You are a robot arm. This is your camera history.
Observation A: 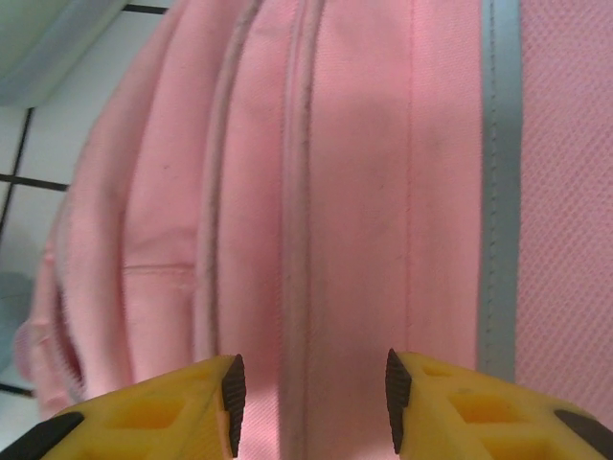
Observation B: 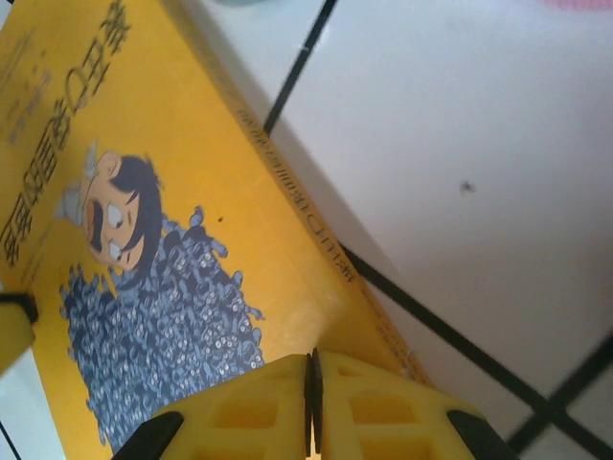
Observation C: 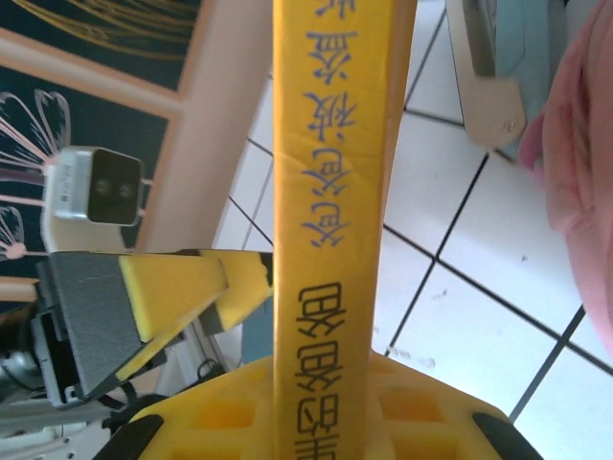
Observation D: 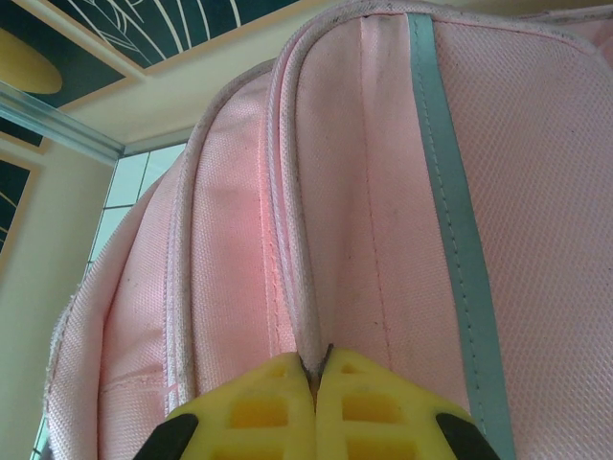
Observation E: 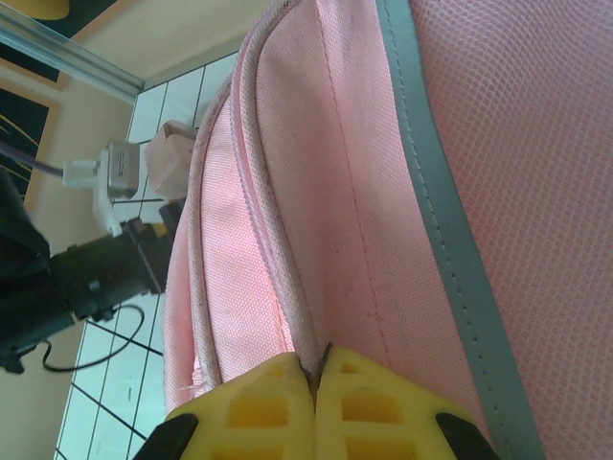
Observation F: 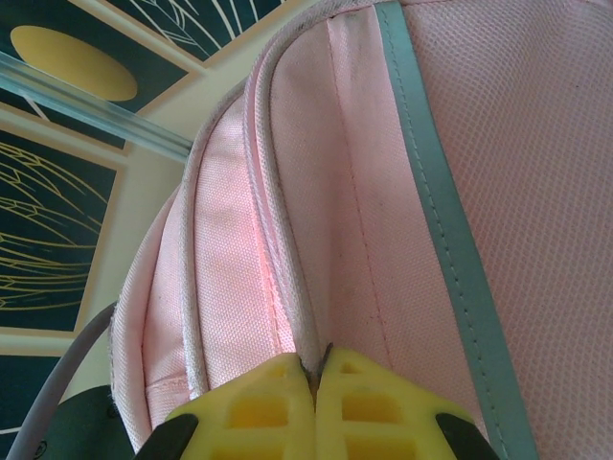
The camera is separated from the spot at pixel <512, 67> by one hundred twenty-one millimetres.
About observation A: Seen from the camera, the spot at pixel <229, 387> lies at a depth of eighty-two millimetres.
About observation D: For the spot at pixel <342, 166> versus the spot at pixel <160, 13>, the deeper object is the spot at pixel <160, 13>.
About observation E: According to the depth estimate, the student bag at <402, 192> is one hundred twenty millimetres from the camera.
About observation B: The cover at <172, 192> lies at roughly one hundred sixteen millimetres from the camera.
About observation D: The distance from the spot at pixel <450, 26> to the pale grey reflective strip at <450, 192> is sixty millimetres.
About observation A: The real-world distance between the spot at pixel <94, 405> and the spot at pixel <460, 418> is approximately sixty-four millimetres.
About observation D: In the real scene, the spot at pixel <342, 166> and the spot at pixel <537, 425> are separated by ninety-one millimetres, point to point.
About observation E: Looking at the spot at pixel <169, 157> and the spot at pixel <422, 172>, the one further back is the spot at pixel <169, 157>.
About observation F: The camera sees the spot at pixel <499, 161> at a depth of one hundred eighteen millimetres.
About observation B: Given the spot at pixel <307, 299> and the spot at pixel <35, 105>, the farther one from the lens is the spot at pixel <35, 105>.
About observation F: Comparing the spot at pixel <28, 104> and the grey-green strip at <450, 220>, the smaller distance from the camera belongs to the grey-green strip at <450, 220>.
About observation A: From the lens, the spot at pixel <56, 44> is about one hundred seventy-one millimetres away.
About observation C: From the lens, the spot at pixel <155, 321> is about one hundred forty-three millimetres away.
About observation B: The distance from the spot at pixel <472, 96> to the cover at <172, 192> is eighty-six millimetres.
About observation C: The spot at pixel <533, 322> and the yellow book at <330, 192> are two hundred thirty-six millimetres apart.
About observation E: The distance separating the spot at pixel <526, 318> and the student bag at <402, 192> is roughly fifty-one millimetres.
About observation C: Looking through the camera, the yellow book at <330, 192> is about forty-five millimetres away.
